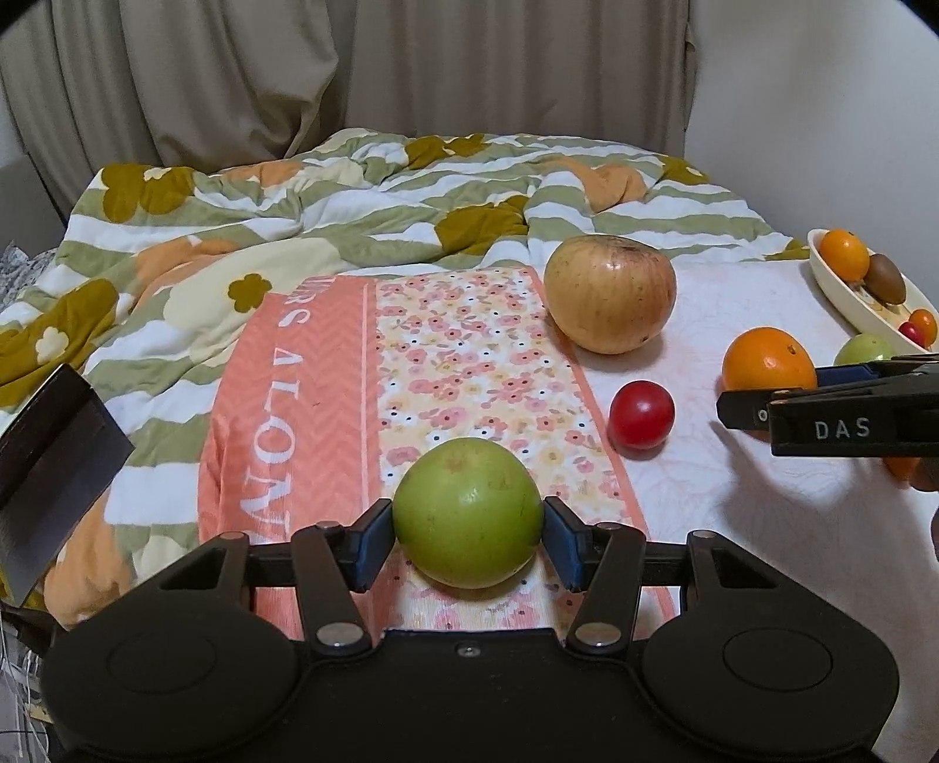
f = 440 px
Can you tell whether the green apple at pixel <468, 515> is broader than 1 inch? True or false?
true
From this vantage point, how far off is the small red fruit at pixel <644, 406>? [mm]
183 millimetres
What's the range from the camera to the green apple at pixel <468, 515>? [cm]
12.7 centimetres
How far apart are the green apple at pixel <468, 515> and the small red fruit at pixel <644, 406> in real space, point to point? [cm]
10.1 centimetres
